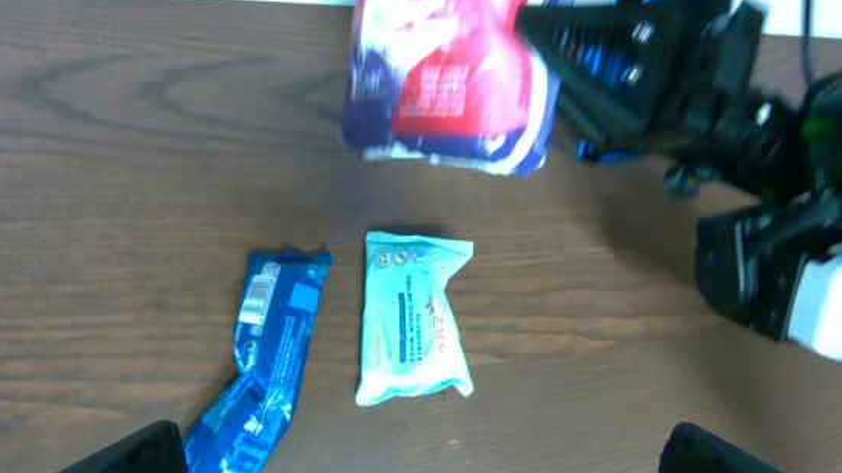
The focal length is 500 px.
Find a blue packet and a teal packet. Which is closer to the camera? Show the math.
Blue packet: at (233, 439), depth ≈ 30.5 cm
Teal packet: at (414, 364), depth ≈ 34.2 cm
Compare the depths: 30.5 < 34.2
Answer: blue packet
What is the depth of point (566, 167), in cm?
47.4
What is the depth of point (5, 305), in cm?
32.7
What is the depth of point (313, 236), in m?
0.393
